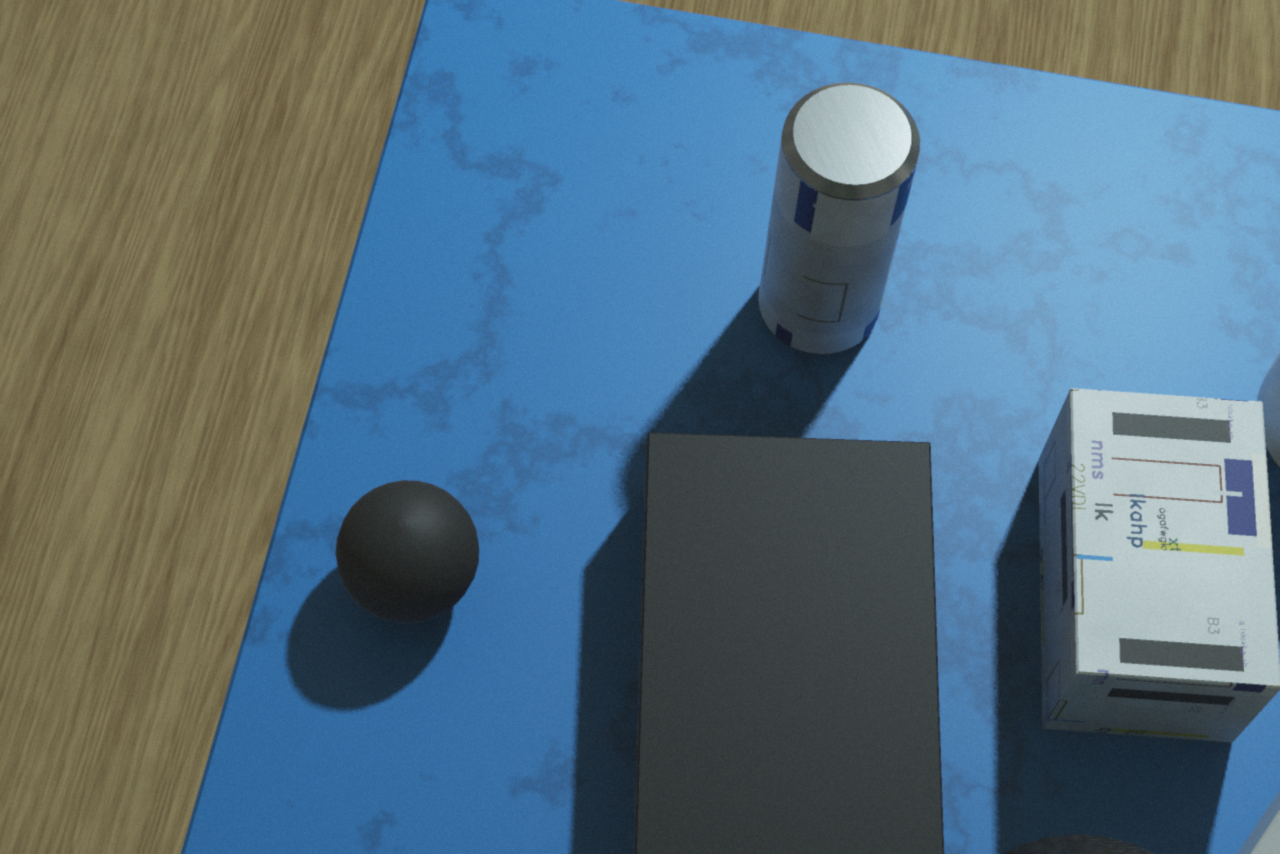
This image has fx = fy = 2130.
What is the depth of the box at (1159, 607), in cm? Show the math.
Physical span ≈ 13.5 cm
Edges: (1156, 394), (1161, 736)
Apparent span = √((1161 − 1156)² + (736 − 394)²) = 342 px
Depth = focal length × physical span / apparent span = 2130 × 13.5 / 342 = 84.1 cm
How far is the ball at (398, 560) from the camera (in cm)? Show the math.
Physical span ≈ 5.5 cm
Edges: (357, 602), (458, 501)
Apparent span = √((458 − 357)² + (602 − 501)²) = 143 px
Depth = focal length × physical span / apparent span = 2130 × 5.5 / 143 = 81.9 cm
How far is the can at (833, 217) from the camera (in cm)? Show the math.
Physical span ≈ 5.1 cm
Edges: (772, 202), (898, 234)
Apparent span = √((898 − 772)² + (234 − 202)²) = 130 px
Depth = focal length × physical span / apparent span = 2130 × 5.1 / 130 = 83.6 cm
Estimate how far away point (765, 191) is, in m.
0.956
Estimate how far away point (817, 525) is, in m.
0.827
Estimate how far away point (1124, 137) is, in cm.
97.3
